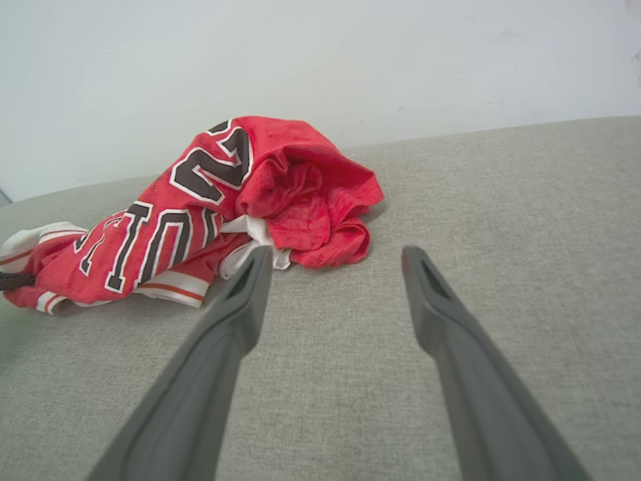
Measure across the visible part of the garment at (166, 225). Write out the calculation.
True size ≈ 31.5 cm
Edges: (3, 270), (370, 170)
Size in pixels = √((370 - 3)² + (270 - 170)²) = 380 px
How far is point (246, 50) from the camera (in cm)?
52.9
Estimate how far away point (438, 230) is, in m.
0.25
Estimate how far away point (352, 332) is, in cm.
20.0
